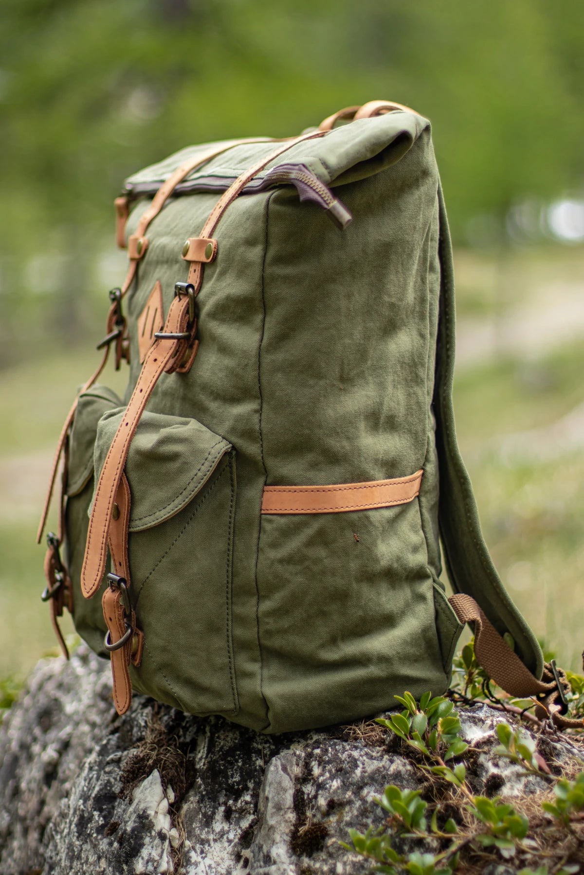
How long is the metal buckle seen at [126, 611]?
5.4 centimetres.
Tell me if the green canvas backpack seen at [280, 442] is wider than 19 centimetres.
Yes.
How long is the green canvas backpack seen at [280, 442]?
43.7 centimetres.
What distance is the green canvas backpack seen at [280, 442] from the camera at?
82.1 centimetres.
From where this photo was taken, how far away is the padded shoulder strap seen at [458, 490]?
92.5 centimetres.
